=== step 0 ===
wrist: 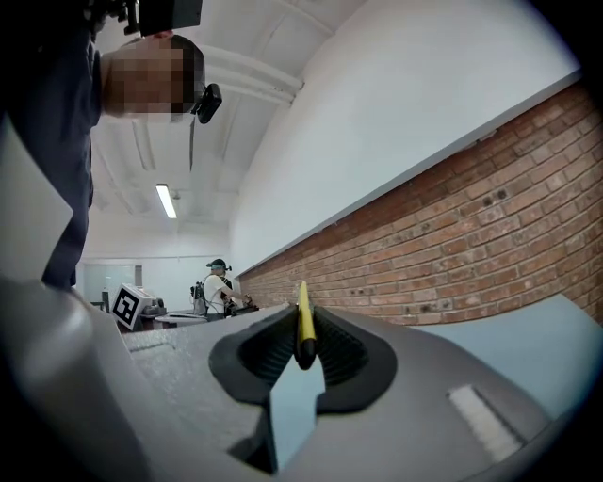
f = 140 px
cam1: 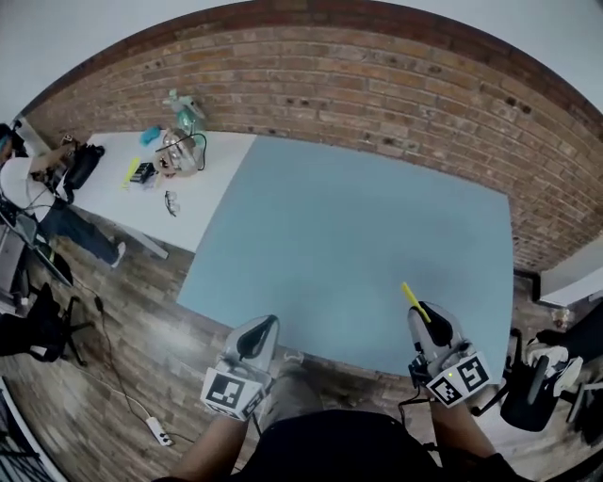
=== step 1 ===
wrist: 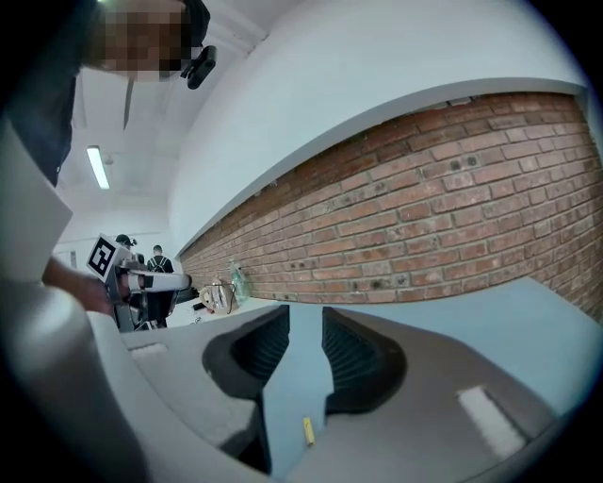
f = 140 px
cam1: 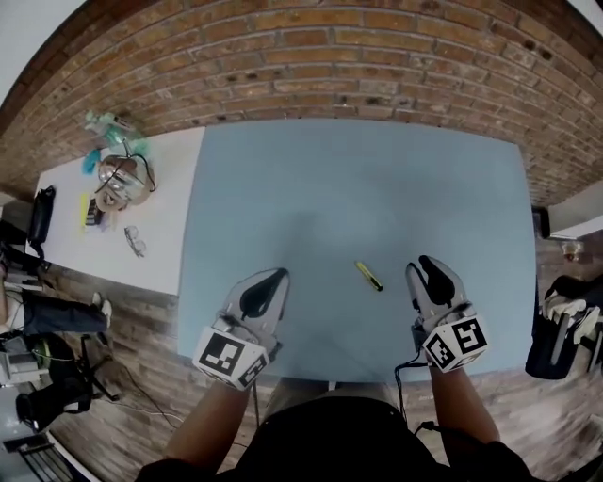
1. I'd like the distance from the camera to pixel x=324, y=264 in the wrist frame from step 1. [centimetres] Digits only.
62.0
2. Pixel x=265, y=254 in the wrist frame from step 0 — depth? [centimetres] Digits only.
155.5
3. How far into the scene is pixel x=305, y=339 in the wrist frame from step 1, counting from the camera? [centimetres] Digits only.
42.2
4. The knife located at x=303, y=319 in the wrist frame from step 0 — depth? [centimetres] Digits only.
9.9
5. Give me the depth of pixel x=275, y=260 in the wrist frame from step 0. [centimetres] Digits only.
164.8
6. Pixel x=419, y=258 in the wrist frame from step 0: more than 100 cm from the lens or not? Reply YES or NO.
NO
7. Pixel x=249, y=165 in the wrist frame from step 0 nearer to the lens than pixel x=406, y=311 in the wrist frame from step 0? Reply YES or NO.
NO
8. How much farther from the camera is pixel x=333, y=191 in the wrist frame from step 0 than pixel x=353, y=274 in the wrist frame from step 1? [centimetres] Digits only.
19.8
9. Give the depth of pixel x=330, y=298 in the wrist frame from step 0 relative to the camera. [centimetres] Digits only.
95.1
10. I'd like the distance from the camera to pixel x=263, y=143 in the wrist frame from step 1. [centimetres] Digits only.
57.6
